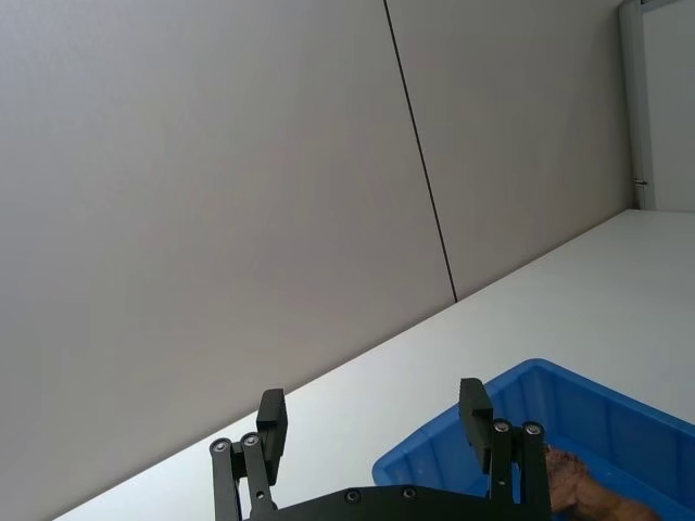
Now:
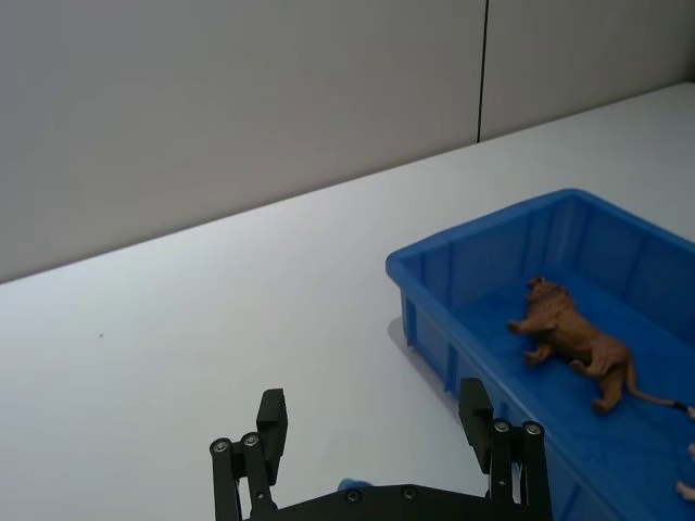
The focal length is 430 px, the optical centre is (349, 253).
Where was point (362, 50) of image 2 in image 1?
[333, 253]
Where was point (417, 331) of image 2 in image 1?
out of view
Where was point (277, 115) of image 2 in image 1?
[268, 322]
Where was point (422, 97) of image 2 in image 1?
[395, 276]
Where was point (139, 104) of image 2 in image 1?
[147, 341]
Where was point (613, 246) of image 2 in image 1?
[584, 411]
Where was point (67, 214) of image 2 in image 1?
[85, 452]
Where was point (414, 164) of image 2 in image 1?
[401, 335]
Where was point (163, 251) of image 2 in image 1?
[175, 472]
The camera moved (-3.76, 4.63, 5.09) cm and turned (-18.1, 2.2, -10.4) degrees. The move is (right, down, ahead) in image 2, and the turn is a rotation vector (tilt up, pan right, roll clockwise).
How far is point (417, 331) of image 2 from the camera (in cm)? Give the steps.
In image 1: out of view, so can't triangulate
Estimated depth ≈ 29.3 cm
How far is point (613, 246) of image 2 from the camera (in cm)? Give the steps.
In image 1: (584, 411)
Lens distortion: small
With the camera's turn undone = (584, 411) rotated by (18.1, -2.2, 10.4) degrees = (529, 302)
Parallax in x = 529 - 613 = -84 px
Pixels from centre = 529 - 349 = 180 px
Depth = (focal length · move right - pixels from centre · move ahead) / parallax = (430 · (-3.76) - 180 · 5.09) / (-84) = (-1616.8 - 916.2) / (-84) = -2533 / (-84) = 30.2 cm
